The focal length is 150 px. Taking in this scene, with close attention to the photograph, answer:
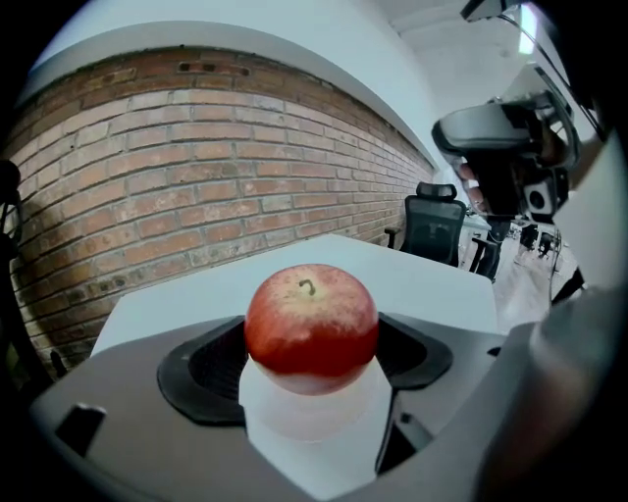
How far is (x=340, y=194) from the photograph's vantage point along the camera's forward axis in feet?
2.151

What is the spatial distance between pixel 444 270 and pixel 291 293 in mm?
428

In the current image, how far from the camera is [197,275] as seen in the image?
0.348m

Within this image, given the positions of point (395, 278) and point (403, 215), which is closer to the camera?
point (395, 278)

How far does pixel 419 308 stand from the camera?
21.8cm

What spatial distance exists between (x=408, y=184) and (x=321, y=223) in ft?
3.978

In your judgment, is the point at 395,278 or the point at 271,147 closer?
the point at 395,278

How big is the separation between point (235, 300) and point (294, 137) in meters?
0.535

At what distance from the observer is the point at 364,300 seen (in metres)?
0.066

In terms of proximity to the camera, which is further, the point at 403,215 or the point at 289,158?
the point at 403,215

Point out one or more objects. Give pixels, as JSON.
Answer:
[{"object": "brick wall", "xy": [147, 176]}]

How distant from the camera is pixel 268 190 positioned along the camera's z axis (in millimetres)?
445

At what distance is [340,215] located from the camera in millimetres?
687

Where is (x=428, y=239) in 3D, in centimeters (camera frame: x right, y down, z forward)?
(91.5, -7.2, 100.6)

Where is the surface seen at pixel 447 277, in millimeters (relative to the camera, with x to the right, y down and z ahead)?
(319, 69, 276)

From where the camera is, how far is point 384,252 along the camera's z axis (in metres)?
0.438

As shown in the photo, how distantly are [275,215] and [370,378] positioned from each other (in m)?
0.477

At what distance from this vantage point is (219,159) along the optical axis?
0.329 metres
